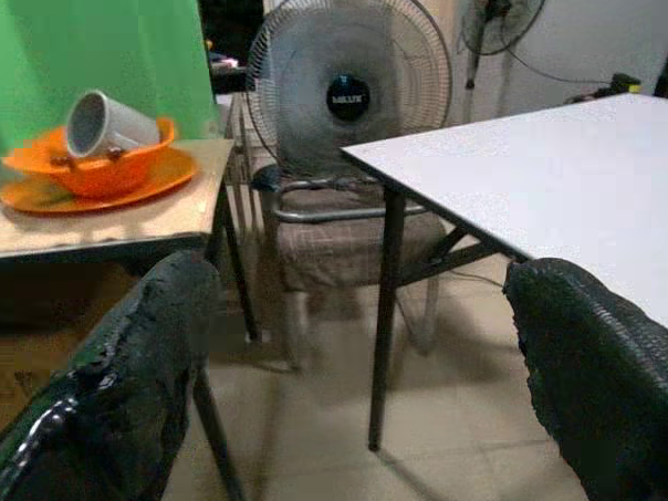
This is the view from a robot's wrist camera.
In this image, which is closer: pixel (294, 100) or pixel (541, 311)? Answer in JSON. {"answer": "pixel (541, 311)"}
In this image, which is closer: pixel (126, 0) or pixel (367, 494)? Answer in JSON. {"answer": "pixel (126, 0)"}
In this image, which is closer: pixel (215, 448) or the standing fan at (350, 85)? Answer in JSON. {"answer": "pixel (215, 448)"}
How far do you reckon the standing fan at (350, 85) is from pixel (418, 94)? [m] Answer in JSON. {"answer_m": 0.145}
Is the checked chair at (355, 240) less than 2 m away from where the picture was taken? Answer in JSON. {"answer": true}
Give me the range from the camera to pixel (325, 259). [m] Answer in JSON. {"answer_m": 0.931}
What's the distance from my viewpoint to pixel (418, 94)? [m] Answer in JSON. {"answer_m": 0.925}
